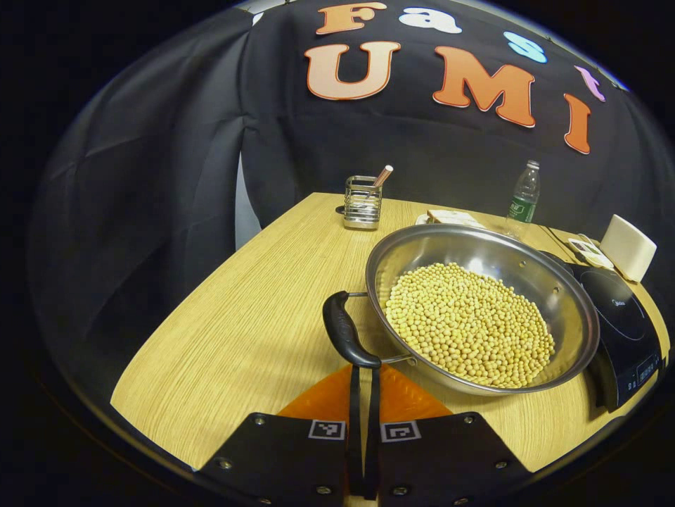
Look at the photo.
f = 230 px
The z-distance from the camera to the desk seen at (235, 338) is 21.2 centimetres.
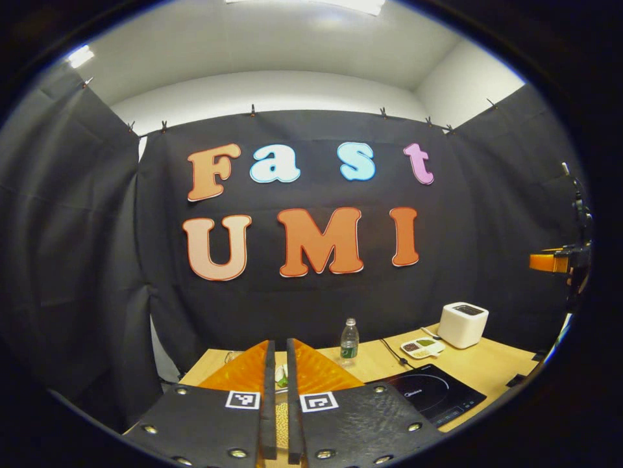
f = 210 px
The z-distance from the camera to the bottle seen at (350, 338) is 58.2 centimetres.
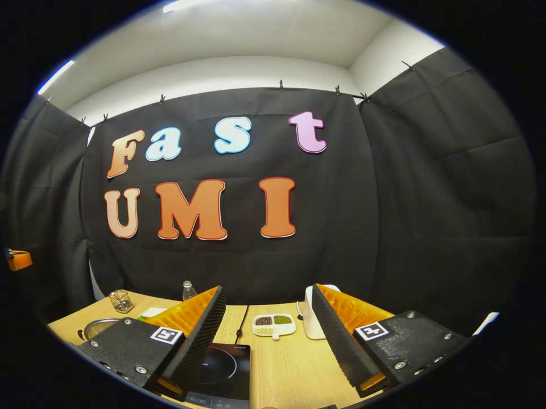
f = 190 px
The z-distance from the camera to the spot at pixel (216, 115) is 85.1 centimetres.
